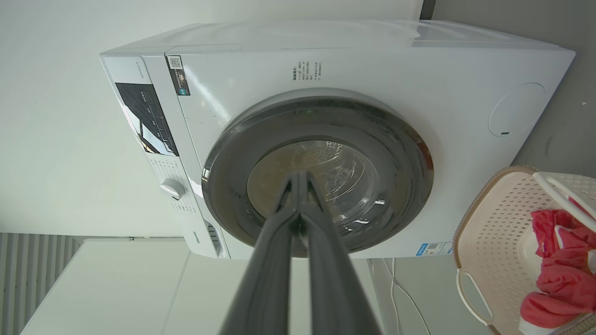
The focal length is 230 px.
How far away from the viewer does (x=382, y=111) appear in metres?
0.36

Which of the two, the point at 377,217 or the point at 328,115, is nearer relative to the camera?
the point at 328,115

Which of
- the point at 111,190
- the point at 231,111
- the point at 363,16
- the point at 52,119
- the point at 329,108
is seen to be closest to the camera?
the point at 329,108

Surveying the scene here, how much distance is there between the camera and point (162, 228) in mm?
1597

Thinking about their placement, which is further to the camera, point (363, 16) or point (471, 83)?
point (363, 16)

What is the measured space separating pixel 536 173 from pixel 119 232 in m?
2.12

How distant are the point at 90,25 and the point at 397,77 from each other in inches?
45.15

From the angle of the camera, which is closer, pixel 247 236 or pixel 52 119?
pixel 247 236

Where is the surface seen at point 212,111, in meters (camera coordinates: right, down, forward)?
(-0.151, -0.099, 0.421)

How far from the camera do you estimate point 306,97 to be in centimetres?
35.6

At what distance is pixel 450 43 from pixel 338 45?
0.19m

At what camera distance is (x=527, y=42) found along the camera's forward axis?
0.39m

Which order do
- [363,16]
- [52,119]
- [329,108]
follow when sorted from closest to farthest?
[329,108] → [363,16] → [52,119]

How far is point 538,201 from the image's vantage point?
440mm

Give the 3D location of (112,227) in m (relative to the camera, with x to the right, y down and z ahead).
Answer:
(-1.286, 0.435, 1.591)

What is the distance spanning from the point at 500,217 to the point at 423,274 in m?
0.58

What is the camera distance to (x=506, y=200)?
0.45m

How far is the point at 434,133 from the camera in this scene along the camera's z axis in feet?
1.48

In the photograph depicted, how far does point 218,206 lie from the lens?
514mm

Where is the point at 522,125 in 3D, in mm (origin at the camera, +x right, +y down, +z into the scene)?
(458, -81, 445)

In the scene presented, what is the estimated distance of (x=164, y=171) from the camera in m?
0.53

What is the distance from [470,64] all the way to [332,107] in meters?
0.25

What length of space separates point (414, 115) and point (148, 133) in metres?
0.52
